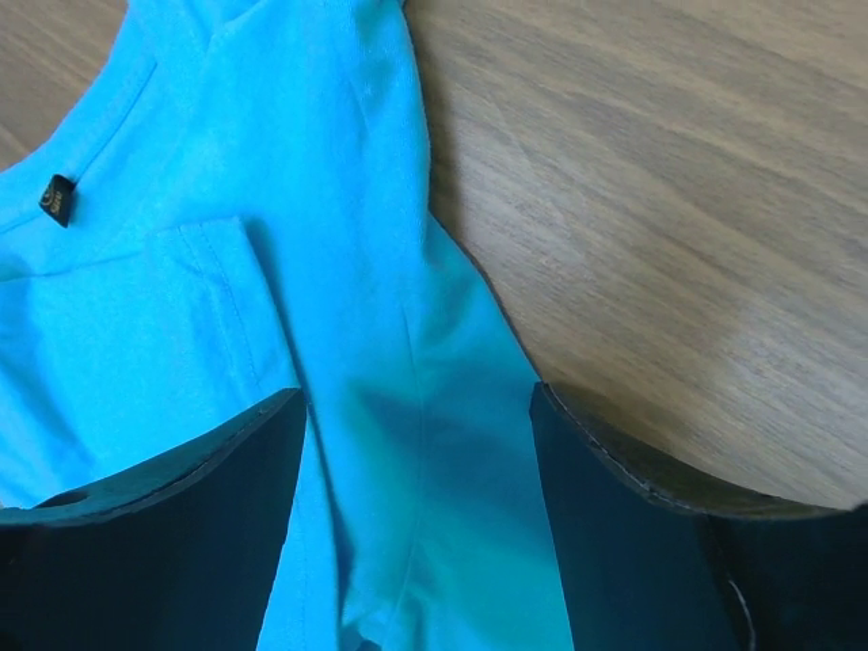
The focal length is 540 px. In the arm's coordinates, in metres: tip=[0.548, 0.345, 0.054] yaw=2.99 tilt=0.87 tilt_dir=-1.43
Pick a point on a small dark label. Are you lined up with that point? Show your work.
Small dark label: pixel (56, 202)
Where the gripper would land if it went straight down: (432, 391)
Error right in the image ~ -0.145 m
Error up in the image ~ 0.066 m
Image right, in the arm's axes = (cos(yaw), sin(yaw)) = (cos(2.99), sin(2.99)) = (-0.989, 0.151)
Image up, in the arm's axes = (-sin(yaw), cos(yaw)) = (-0.151, -0.989)
Move = error right * image right + error up * image up = -0.145 * (-0.989, 0.151) + 0.066 * (-0.151, -0.989) = (0.133, -0.087) m
New position = tip + move = (0.548, 0.345) + (0.133, -0.087) = (0.681, 0.258) m
Length of the move = sqrt(0.133**2 + (-0.087)**2) = 0.159 m
Lined up (within 0.02 m)? 0.159 >= 0.02, so no
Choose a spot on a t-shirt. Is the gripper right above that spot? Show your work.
T-shirt: pixel (251, 250)
Where the gripper would land if it went straight down: (432, 391)
Error right in the image ~ -0.059 m
Error up in the image ~ 0.045 m
Image right, in the arm's axes = (cos(yaw), sin(yaw)) = (cos(2.99), sin(2.99)) = (-0.989, 0.151)
Image up, in the arm's axes = (-sin(yaw), cos(yaw)) = (-0.151, -0.989)
Move = error right * image right + error up * image up = -0.059 * (-0.989, 0.151) + 0.045 * (-0.151, -0.989) = (0.052, -0.053) m
New position = tip + move = (0.548, 0.345) + (0.052, -0.053) = (0.600, 0.292) m
Length of the move = sqrt(0.052**2 + (-0.053)**2) = 0.074 m
Lined up (within 0.02 m)? 0.074 >= 0.02, so no
